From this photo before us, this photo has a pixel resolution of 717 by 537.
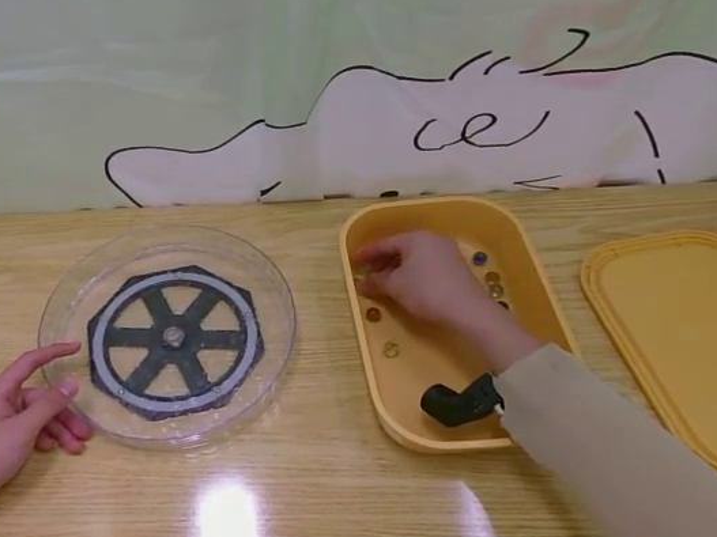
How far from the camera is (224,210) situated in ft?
2.244

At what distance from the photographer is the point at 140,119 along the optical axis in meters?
0.544

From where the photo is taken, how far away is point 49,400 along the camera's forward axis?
49.0 cm

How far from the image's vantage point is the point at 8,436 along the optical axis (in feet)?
1.524

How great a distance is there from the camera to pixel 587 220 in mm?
701

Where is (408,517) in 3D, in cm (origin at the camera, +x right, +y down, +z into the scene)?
(3.4, 20.7, 52.4)

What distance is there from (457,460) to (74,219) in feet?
1.497

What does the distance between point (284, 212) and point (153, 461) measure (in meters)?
0.302

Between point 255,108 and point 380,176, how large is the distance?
176 millimetres

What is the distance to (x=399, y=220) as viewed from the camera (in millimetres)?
615

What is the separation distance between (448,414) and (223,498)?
19.0 cm

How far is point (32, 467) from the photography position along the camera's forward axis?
514 millimetres

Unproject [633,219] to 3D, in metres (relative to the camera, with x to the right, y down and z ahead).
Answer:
(0.271, -0.057, 0.710)

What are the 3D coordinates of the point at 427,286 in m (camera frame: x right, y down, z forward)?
(0.051, 0.014, 0.530)

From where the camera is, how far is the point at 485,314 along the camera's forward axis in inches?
20.23

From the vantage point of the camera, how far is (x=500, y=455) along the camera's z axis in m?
0.557
